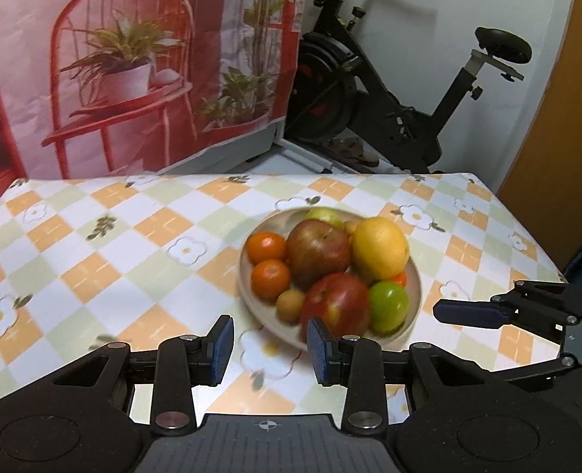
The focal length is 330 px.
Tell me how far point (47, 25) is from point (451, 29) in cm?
139.9

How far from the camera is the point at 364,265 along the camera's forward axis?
0.306 meters

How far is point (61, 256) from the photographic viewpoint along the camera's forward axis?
315mm

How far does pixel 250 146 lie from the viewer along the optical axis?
1304mm

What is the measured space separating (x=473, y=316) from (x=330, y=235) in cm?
15.5

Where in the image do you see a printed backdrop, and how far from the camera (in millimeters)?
(122, 60), 629 millimeters

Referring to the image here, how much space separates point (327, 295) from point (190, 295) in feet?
0.458

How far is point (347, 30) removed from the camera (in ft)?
3.541

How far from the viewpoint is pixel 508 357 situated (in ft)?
0.991

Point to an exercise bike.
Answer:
(392, 123)

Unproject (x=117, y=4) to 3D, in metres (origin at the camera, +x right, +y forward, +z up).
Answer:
(-0.380, 0.523, 0.536)

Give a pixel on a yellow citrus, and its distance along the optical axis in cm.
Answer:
[380, 248], 29.7 cm

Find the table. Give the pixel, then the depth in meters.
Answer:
[100,257], 0.326 meters

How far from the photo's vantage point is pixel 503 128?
45.03 inches

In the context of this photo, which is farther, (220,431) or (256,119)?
(256,119)

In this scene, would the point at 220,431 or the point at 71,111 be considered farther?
the point at 71,111

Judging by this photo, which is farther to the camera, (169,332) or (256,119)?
(256,119)

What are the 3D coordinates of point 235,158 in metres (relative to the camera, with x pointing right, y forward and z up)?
(-0.218, 1.258, 0.311)

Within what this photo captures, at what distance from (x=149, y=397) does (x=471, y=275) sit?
1.328 feet

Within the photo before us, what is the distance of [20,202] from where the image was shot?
37.1 centimetres

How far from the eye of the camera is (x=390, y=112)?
115.8 centimetres
